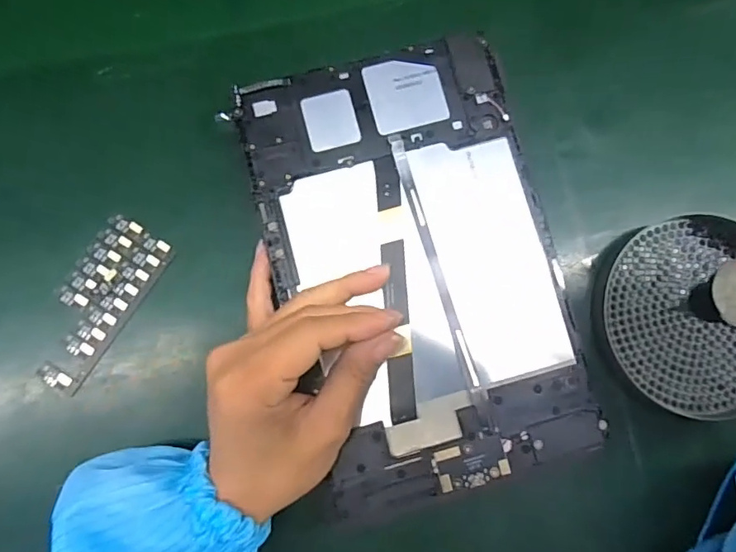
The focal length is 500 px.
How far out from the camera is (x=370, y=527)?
0.319m

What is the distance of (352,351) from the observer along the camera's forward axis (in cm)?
23.9

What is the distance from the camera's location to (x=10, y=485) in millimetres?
297

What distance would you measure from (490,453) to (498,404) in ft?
0.083

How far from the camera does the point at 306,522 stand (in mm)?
313

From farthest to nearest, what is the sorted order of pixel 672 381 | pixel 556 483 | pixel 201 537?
pixel 556 483 → pixel 672 381 → pixel 201 537

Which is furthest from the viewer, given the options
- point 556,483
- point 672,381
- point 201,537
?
point 556,483

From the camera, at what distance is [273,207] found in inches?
10.94

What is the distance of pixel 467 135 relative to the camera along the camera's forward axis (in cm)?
27.9

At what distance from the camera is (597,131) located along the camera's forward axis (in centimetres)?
30.0

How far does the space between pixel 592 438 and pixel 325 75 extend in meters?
0.245

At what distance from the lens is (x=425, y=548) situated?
314 millimetres

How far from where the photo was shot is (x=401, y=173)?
27.8 cm

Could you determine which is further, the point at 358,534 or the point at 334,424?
the point at 358,534

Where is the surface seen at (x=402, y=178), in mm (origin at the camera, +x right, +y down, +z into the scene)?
(20, -54, 278)

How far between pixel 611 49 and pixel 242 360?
29.5cm

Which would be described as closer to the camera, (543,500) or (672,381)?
(672,381)

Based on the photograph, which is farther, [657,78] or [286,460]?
[657,78]

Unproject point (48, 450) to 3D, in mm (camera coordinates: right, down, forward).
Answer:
(-175, 97, 295)

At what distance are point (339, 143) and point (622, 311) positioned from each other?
0.619ft

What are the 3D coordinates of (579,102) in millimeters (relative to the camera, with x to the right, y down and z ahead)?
(134, -110, 308)

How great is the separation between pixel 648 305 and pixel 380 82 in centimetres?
20.1

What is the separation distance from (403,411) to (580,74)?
0.239m
